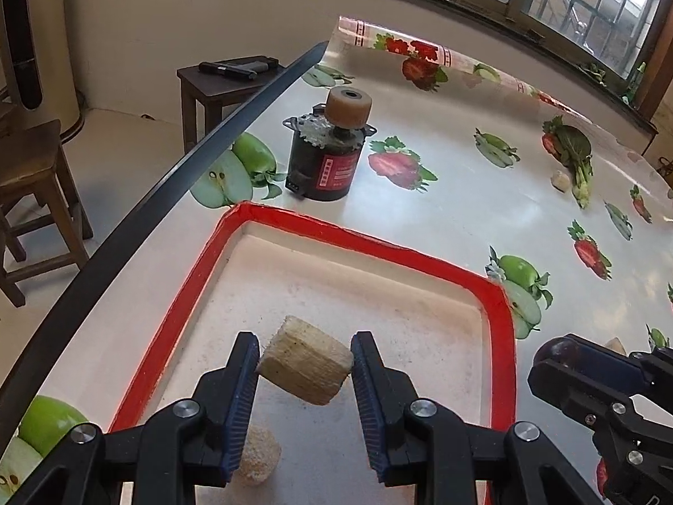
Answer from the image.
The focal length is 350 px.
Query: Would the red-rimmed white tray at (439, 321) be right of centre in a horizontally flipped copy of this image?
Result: No
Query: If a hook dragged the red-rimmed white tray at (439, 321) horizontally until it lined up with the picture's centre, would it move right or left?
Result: Left
